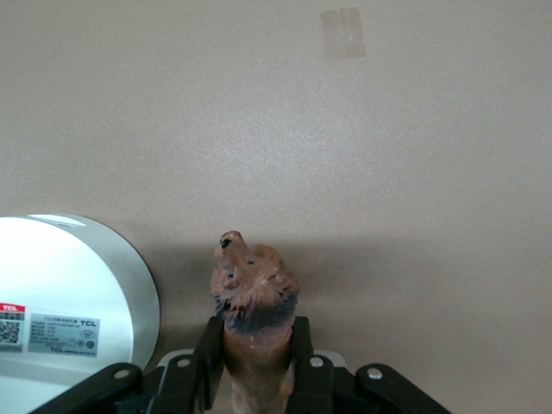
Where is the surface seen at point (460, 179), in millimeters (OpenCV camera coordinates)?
(106, -18, 195)

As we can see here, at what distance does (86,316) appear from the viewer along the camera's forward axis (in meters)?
0.163

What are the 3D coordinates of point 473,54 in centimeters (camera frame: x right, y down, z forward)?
(11.3, -9.1, 19.2)

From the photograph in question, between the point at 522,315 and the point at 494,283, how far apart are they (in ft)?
0.085

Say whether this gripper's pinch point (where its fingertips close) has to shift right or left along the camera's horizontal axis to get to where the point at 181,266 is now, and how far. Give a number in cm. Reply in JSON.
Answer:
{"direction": "left", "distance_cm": 4.6}

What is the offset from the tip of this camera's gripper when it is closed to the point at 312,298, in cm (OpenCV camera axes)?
(3.0, -1.1, 3.2)

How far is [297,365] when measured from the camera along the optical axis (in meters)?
0.119

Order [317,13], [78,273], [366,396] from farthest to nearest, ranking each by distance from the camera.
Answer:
[317,13]
[78,273]
[366,396]

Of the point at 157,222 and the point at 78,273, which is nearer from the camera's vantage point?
the point at 78,273

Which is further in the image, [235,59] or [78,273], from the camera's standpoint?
[235,59]

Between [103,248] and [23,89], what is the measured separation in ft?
0.355

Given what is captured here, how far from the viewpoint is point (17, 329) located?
0.165 meters

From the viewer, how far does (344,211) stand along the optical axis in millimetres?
194

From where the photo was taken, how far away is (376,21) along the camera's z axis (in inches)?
7.51

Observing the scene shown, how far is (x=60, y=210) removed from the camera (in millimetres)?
192

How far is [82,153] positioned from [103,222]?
1.63 inches

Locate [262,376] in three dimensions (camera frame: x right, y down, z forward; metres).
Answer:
(-0.007, 0.069, 0.139)

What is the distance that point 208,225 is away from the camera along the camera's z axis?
0.193m

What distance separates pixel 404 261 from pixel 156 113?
16.7 centimetres

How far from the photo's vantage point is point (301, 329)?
0.479 ft

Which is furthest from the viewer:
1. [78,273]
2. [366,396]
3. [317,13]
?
[317,13]

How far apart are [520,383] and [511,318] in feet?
0.130

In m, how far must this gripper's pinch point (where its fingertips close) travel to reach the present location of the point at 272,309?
0.050

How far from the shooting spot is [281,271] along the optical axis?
130 mm

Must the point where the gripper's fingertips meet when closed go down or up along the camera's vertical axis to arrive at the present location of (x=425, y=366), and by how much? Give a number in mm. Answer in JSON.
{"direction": "down", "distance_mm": 31}

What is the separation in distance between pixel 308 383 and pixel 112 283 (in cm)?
10.6

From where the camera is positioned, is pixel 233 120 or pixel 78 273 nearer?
pixel 78 273
